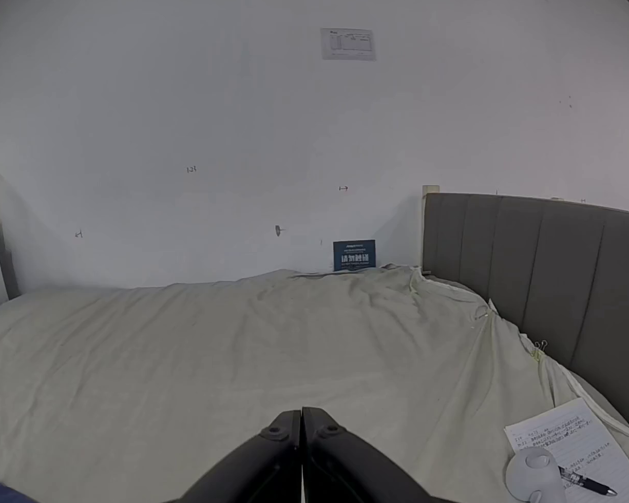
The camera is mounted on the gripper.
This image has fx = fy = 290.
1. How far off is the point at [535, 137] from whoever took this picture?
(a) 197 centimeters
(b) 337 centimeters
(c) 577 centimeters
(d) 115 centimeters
(d) 115 centimeters
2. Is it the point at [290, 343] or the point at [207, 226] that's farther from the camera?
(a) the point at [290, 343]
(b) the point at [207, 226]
(b) the point at [207, 226]
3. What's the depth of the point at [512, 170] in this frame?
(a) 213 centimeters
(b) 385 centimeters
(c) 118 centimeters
(c) 118 centimeters
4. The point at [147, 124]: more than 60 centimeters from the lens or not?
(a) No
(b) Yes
(b) Yes
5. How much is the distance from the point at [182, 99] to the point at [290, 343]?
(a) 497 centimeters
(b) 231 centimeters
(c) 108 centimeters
(c) 108 centimeters
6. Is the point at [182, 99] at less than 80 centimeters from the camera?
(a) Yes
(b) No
(b) No
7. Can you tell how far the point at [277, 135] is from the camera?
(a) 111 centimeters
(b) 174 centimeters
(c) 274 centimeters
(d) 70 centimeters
(a) 111 centimeters
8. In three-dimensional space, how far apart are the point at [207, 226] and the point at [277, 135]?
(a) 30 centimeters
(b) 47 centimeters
(b) 47 centimeters
